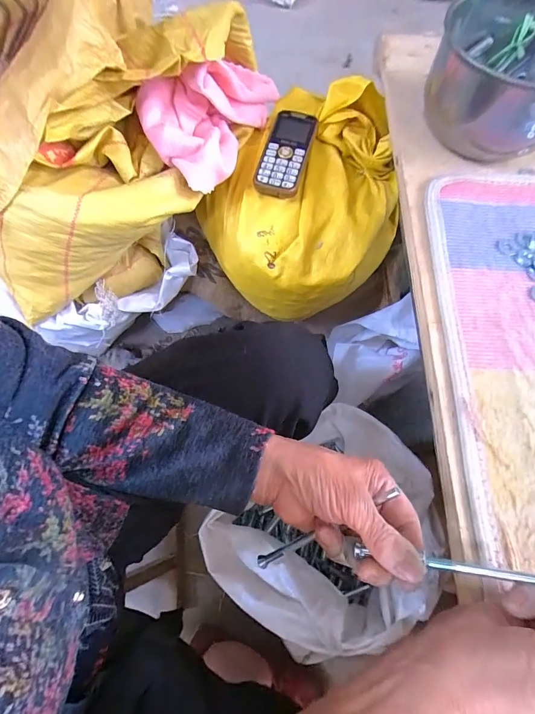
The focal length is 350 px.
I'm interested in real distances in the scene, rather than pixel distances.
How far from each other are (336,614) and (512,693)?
9.77 inches

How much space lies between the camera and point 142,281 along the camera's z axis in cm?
56.4

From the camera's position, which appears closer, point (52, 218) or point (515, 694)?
point (515, 694)

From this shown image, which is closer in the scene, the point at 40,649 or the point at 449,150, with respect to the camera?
the point at 40,649

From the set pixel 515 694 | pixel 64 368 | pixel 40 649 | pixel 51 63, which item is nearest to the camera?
pixel 515 694

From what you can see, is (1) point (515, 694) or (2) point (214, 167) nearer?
(1) point (515, 694)

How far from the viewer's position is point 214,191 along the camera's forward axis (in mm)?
459

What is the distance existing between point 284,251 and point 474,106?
0.827ft

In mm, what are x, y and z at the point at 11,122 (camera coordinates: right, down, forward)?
(-263, -240, 359)

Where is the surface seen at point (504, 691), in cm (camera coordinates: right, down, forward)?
(11.5, 16.2, 17.0)

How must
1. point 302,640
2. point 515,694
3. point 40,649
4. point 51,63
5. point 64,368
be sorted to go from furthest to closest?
1. point 302,640
2. point 51,63
3. point 64,368
4. point 40,649
5. point 515,694

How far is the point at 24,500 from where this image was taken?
0.234 m

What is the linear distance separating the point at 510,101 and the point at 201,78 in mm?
332

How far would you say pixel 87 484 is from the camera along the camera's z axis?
32.3cm

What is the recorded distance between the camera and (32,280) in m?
0.479

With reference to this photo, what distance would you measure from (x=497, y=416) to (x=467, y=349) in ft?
0.201

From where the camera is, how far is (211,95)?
1.385 ft

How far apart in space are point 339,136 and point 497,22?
211mm

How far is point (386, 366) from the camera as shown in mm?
575

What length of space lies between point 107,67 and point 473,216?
0.399 meters

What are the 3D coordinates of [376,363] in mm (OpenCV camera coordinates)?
(183, 11, 587)

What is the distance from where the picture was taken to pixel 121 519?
1.108 feet

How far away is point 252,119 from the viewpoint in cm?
47.8
